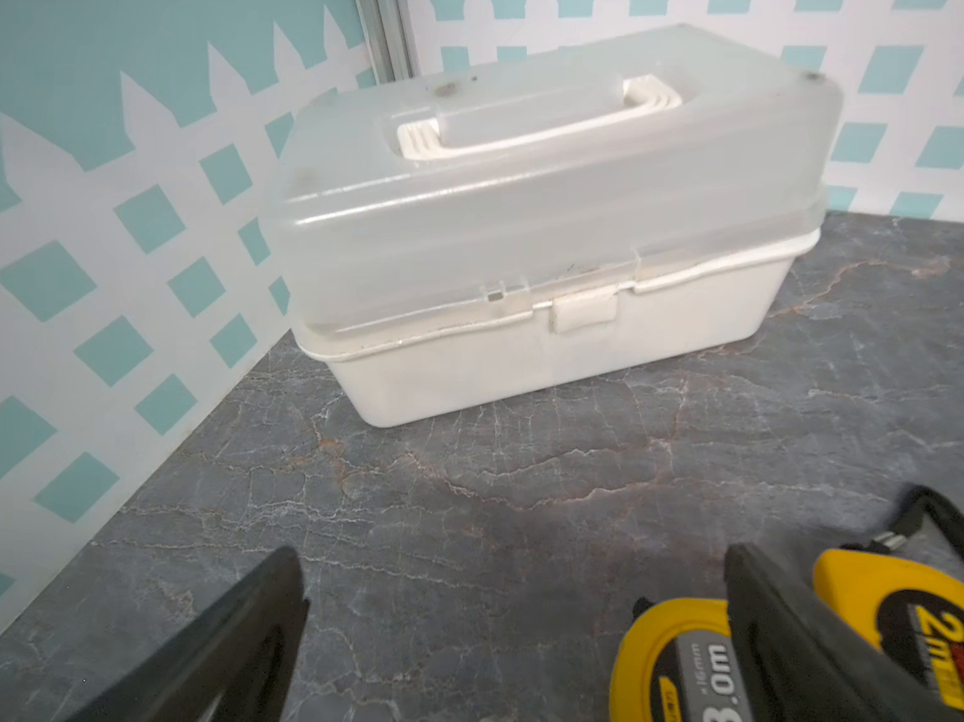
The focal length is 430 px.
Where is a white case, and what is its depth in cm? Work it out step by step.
Position in the image: (537, 227)
Edge pixels: (285, 279), (834, 142)
Span in pixels = sqrt((834 - 285)^2 + (279 - 142)^2) = 566 px
Physical span: about 23.9 cm
Distance from the camera = focal length * physical span / span in pixels = 430 * 23.9 / 566 = 18.2 cm
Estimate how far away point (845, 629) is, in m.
0.063
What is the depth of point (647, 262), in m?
0.195
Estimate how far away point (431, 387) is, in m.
0.218
